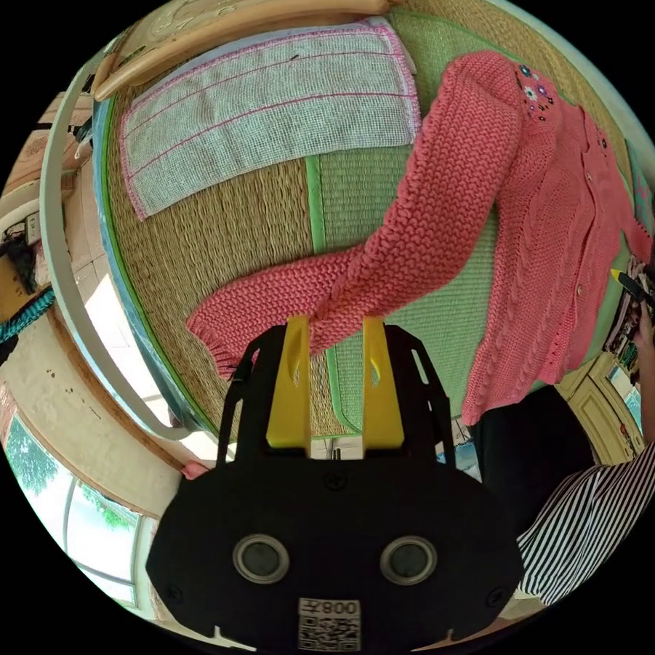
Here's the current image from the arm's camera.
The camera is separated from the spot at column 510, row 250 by 14.4 cm.
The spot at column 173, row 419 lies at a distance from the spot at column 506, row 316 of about 48.2 cm.
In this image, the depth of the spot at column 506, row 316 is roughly 19.0 cm.
